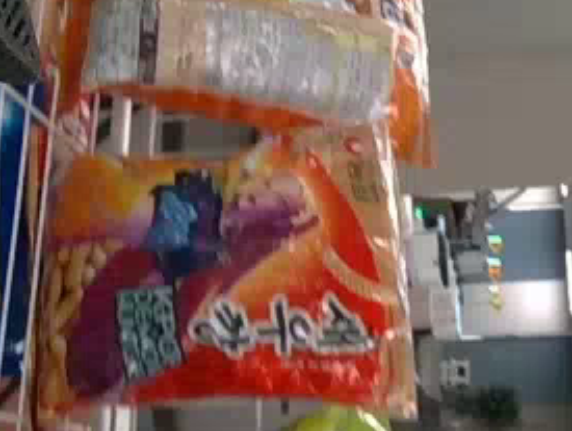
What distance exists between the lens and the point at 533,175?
2188 mm

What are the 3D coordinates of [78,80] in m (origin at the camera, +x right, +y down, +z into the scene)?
(-0.112, -0.073, 0.468)

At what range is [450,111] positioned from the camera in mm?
1919

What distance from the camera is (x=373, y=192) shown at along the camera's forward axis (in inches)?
18.03

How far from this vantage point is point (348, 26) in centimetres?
49.1

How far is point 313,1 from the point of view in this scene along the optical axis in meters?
0.487

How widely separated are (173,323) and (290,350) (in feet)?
0.194

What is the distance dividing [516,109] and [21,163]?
1.584 meters

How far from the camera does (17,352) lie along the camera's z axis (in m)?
0.478

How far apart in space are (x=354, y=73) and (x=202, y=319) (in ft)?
0.576

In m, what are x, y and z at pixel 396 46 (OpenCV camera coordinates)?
(0.067, -0.102, 0.502)

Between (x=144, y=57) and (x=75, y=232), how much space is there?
10.0 centimetres

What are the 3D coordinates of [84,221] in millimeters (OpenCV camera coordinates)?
(-103, 4, 436)

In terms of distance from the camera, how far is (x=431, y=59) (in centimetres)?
173.1

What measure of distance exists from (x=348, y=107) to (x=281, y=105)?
0.129 feet

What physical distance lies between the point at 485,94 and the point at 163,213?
153.1 centimetres

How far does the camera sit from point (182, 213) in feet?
1.413

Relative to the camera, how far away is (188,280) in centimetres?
41.4
